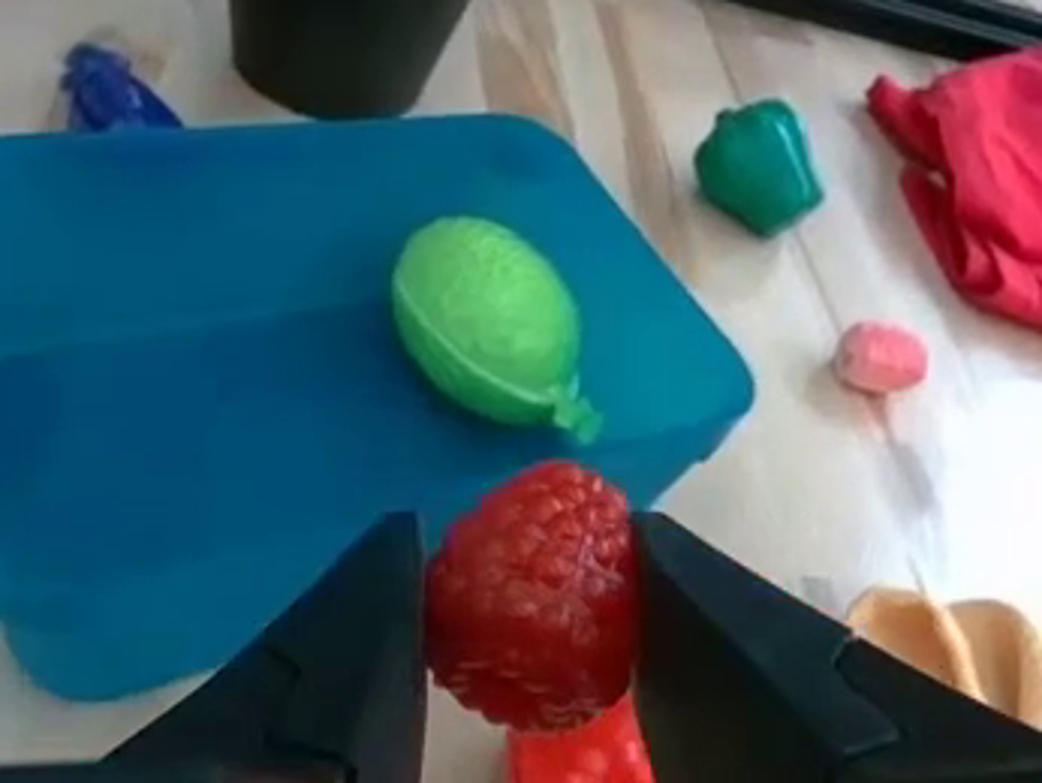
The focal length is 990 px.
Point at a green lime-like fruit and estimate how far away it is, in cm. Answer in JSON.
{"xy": [489, 317], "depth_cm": 27.5}
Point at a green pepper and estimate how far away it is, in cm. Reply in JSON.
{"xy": [760, 161], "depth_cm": 39.9}
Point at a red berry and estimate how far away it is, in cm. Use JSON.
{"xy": [531, 588], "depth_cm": 9.4}
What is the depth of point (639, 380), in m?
0.278
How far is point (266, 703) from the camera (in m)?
0.065
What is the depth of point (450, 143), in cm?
29.8
